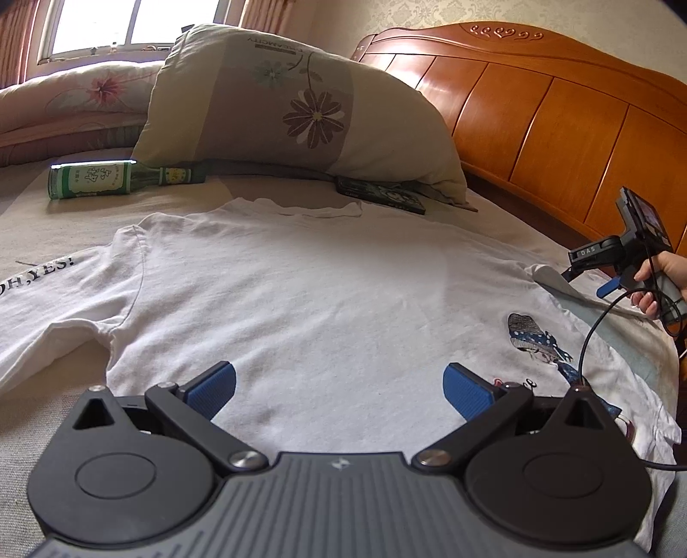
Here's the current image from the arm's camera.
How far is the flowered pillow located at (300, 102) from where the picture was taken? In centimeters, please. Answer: 46.0 centimetres
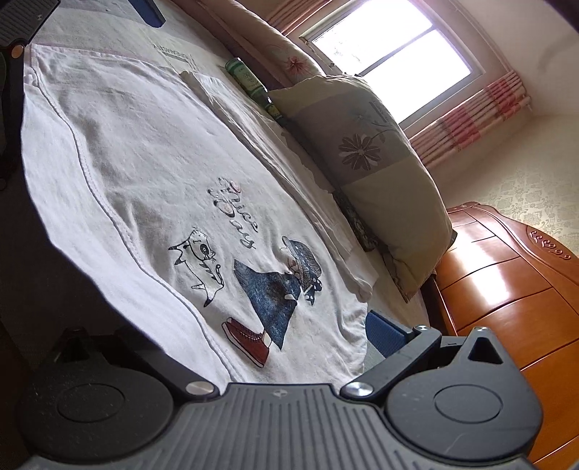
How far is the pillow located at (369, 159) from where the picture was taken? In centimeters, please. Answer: 63.8 centimetres
